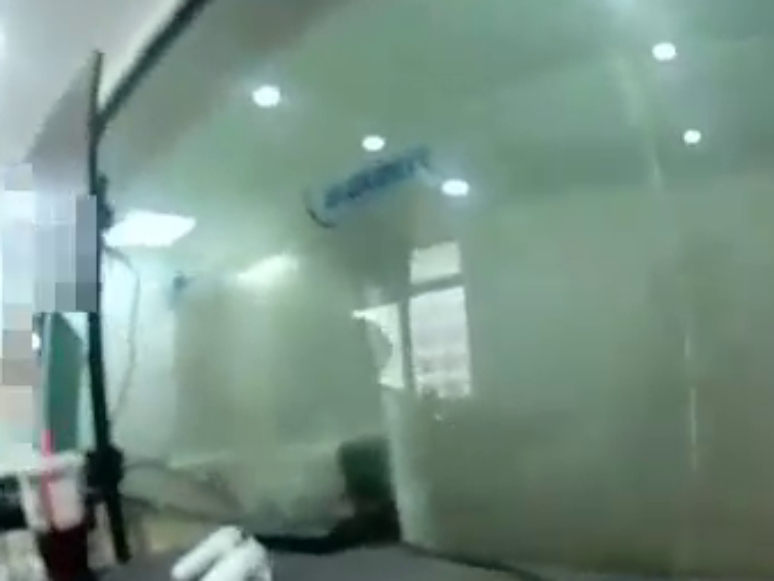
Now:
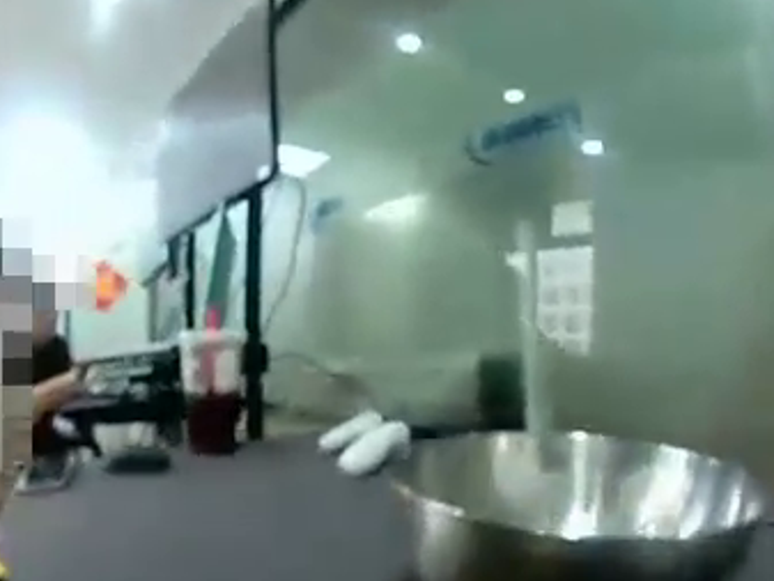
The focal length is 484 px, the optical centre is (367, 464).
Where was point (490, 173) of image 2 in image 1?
[342, 232]
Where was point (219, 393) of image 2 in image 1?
[61, 528]
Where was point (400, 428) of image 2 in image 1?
[255, 551]
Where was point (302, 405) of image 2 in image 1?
[172, 503]
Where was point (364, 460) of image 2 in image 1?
out of view
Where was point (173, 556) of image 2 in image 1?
out of view
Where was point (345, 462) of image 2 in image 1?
out of view
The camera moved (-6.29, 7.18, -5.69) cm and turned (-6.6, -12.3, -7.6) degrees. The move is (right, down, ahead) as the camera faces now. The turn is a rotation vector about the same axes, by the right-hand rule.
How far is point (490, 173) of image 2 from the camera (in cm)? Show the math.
Match in image 1: (342, 232)
Lens distortion: too large to triangulate
Estimated depth ~ 71.0 cm
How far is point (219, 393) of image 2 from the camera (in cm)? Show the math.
Match in image 1: (61, 528)
Lens distortion: too large to triangulate
Estimated depth ~ 67.1 cm
